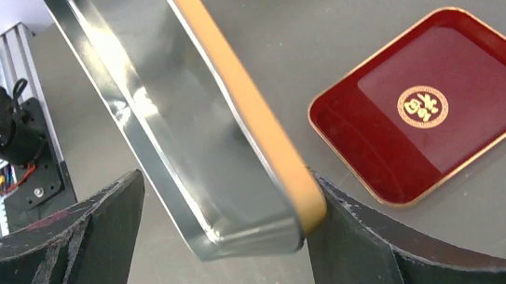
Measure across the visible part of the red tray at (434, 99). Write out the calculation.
Real size ≈ 17.0 cm
Edge pixels: (387, 45), (472, 160)
Size in pixels = √((472 − 387)² + (160 − 45)²) = 143 px
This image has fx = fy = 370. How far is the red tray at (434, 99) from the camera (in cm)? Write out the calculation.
Distance from the camera = focal length × real size ÷ size in pixels = 370 × 17.0 ÷ 143 = 44.0 cm
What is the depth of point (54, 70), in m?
0.659
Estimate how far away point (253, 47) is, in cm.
54.8
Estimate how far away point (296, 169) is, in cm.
9.5
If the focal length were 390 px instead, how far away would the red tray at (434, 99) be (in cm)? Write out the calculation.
Distance from the camera = focal length × real size ÷ size in pixels = 390 × 17.0 ÷ 143 = 46.4 cm
